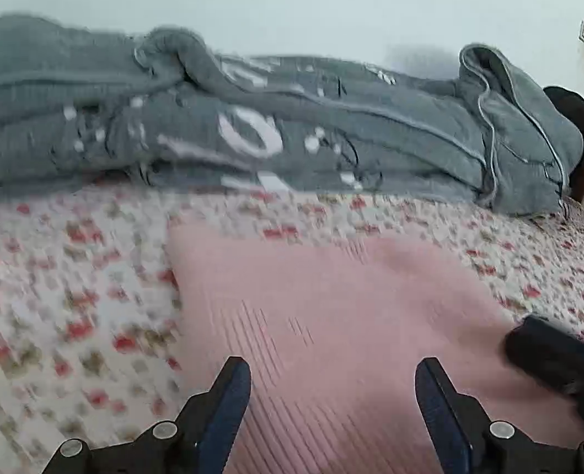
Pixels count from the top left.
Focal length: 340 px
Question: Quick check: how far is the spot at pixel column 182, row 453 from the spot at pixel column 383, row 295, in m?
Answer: They're about 0.171 m apart.

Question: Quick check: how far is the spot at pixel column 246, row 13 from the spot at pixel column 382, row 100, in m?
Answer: They're about 0.404 m apart.

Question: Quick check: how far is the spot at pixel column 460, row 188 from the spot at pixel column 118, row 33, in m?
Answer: They're about 0.690 m apart.

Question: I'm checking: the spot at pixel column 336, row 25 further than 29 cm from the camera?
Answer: Yep

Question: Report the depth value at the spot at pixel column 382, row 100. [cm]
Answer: It's roughly 53.0 cm from the lens.

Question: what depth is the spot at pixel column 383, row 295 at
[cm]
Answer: Its depth is about 21.2 cm.

